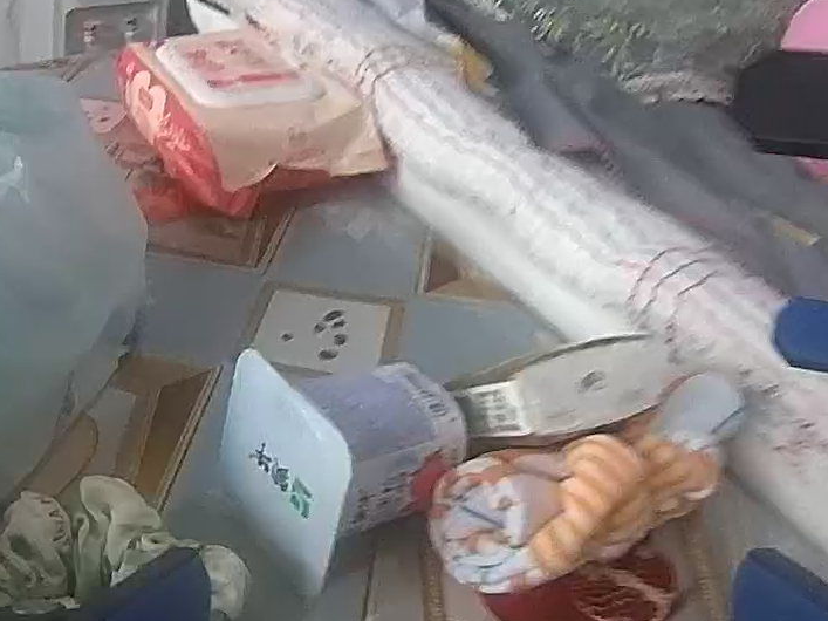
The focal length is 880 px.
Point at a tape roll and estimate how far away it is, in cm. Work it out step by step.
Position in the image: (581, 381)
Opposite edges: (559, 348), (579, 434)
Size in the image = √((579 - 559)² + (434 - 348)²) = 88 px
True size ≈ 2.8 cm
Distance from the camera = focal length · true size / size in the image = 880 · 2.8 / 88 = 28.0 cm
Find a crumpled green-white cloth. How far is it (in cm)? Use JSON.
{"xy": [75, 551], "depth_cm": 22.2}
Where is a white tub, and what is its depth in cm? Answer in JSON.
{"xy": [337, 455], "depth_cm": 25.4}
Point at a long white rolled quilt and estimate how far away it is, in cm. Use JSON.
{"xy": [581, 211], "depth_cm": 42.0}
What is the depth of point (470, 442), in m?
0.29
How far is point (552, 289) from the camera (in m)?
0.43
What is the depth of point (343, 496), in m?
0.26
